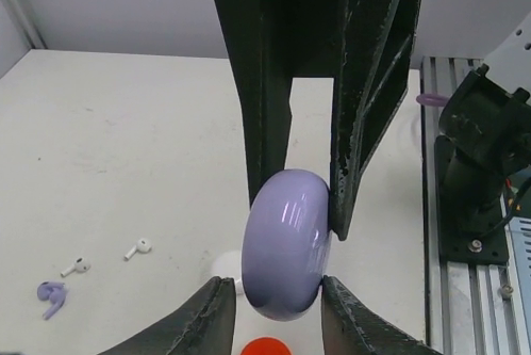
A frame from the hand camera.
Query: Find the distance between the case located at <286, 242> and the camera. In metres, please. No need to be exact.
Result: Approximately 0.12 metres.
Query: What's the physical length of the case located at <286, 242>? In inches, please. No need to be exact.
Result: Approximately 2 inches.
